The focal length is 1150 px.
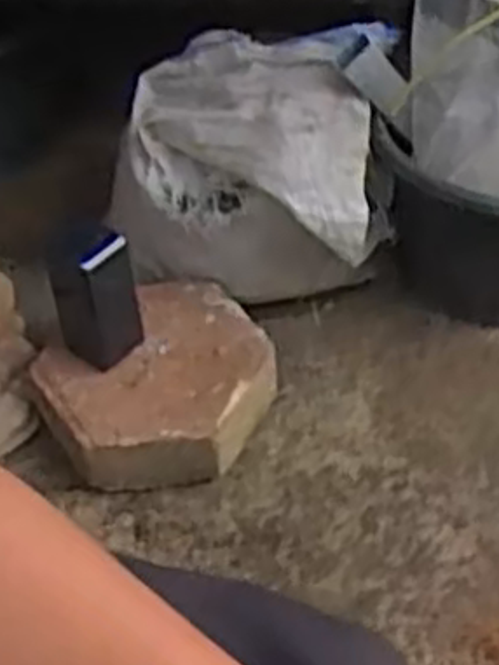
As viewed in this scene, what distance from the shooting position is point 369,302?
120.2cm

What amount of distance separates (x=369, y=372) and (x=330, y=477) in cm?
13.5

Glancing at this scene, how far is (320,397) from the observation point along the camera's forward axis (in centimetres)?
111.7

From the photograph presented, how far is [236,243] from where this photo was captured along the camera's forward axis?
1.070m

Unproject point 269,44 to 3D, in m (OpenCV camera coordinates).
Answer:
(0.019, -0.264, 1.047)

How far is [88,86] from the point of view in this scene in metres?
1.139

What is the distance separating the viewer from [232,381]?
3.323ft

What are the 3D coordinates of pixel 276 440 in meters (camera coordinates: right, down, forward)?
(0.026, 0.100, 1.083)

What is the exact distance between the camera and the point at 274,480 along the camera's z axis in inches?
41.84

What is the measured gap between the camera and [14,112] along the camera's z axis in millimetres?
1179

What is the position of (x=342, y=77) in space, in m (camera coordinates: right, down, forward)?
(0.084, -0.230, 1.024)

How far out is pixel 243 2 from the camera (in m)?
1.015

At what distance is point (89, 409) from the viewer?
1023 mm

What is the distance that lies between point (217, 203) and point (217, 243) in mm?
42
